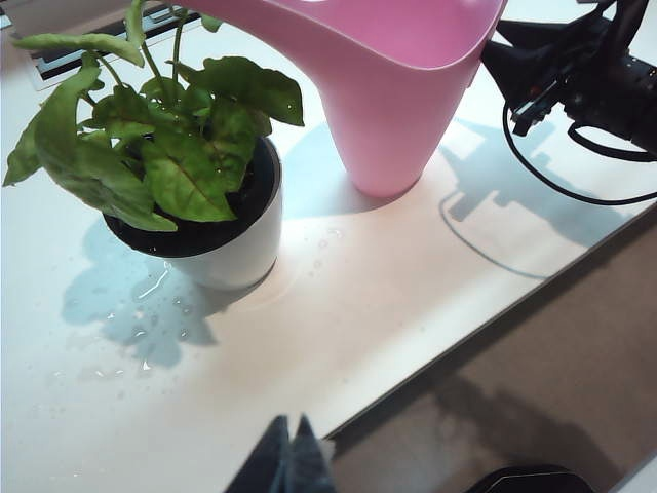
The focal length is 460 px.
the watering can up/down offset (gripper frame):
up: 1.4 inches
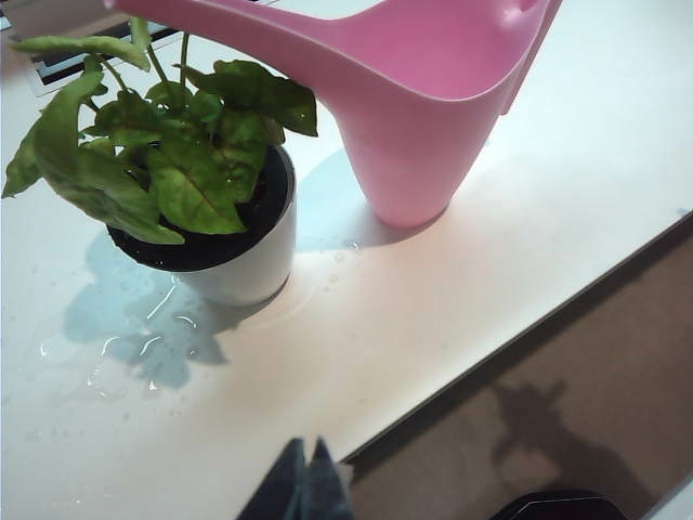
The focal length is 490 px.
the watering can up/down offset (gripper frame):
up: 0.6 inches
